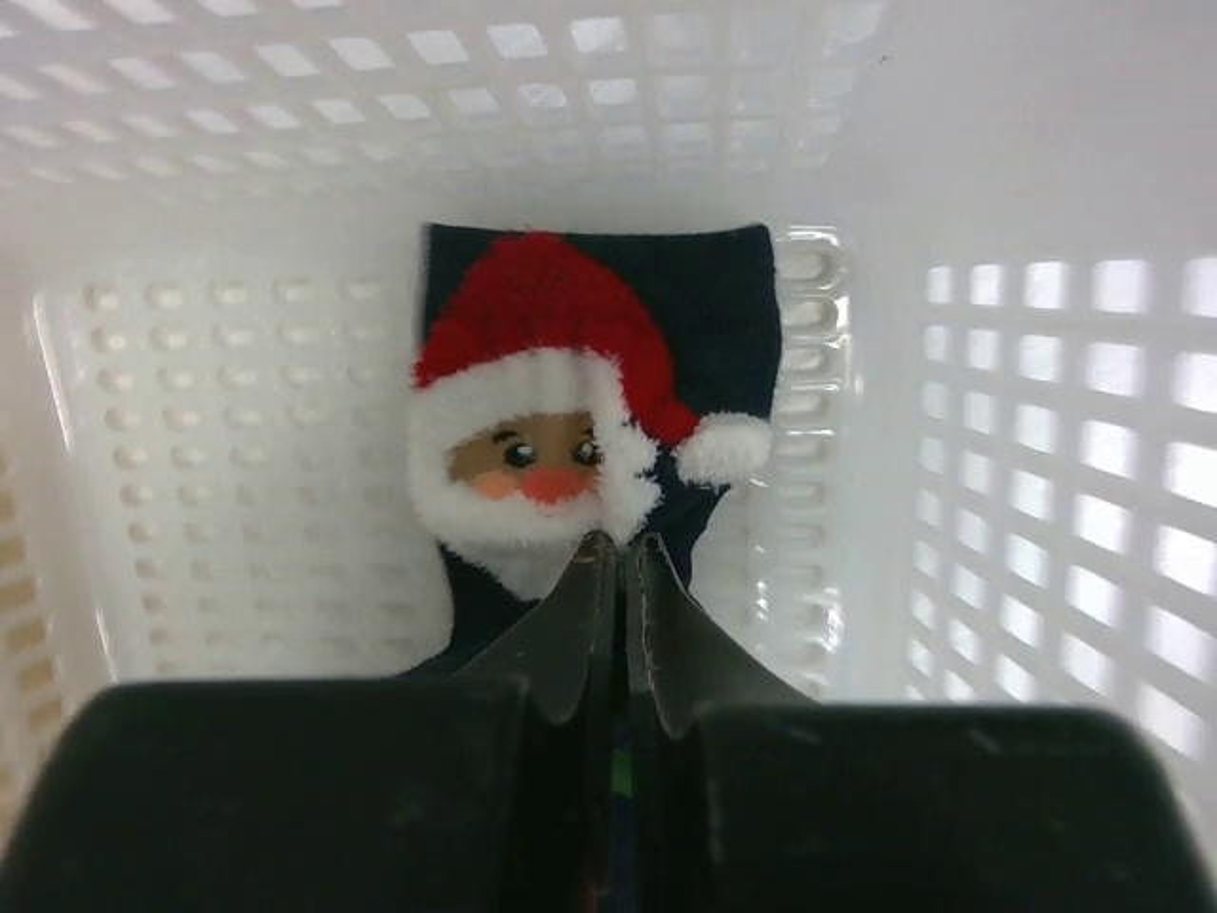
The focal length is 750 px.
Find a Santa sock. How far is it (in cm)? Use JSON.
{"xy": [598, 369], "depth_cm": 14.5}
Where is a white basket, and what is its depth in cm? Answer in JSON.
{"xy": [225, 170], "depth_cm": 13.3}
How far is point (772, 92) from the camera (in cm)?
10.8
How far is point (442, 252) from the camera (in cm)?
15.1
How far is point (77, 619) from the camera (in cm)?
18.4
